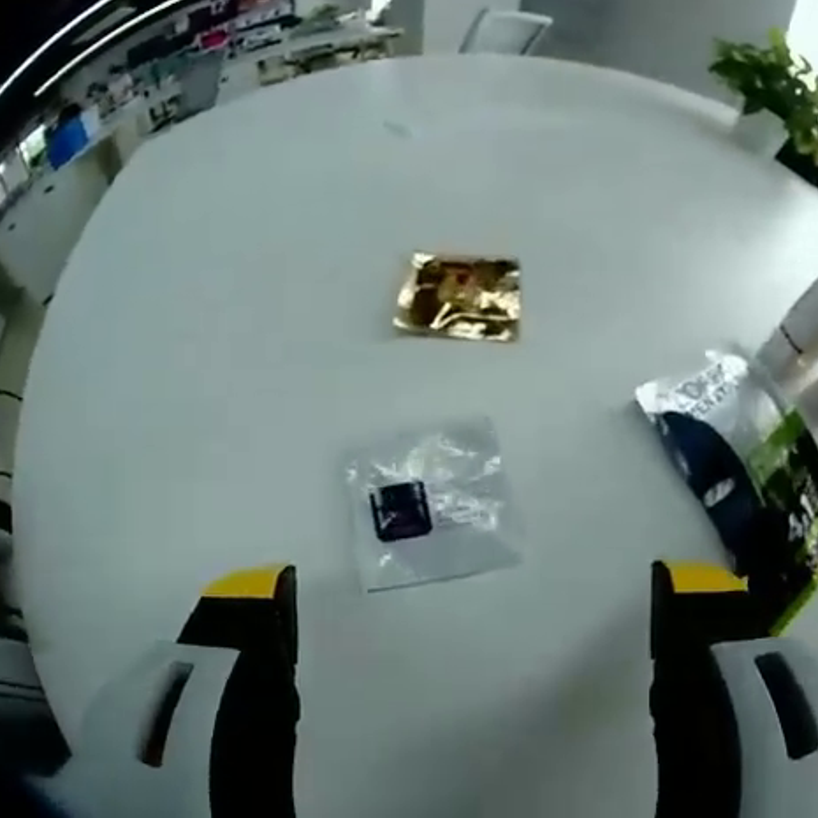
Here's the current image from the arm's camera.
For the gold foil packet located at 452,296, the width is 2.5 in.
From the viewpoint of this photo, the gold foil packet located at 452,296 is 7.6 in away.
